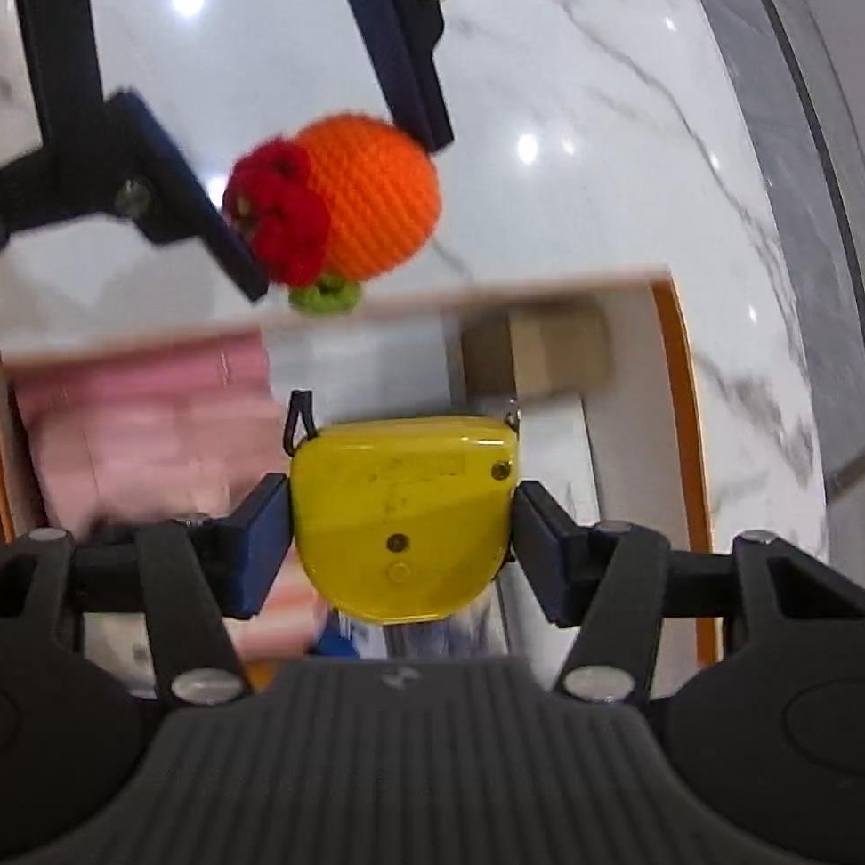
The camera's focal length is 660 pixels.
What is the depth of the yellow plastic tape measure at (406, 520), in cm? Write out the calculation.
Real size: about 4.1 cm
Opposite edges: (294, 527), (509, 514)
Size in pixels = sqrt((509 - 294)^2 + (527 - 514)^2) = 215 px
Depth = focal length * real size / size in pixels = 660 * 4.1 / 215 = 12.6 cm
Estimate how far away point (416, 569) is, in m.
0.121
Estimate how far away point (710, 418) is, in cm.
45.3
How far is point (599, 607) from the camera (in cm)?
7.3
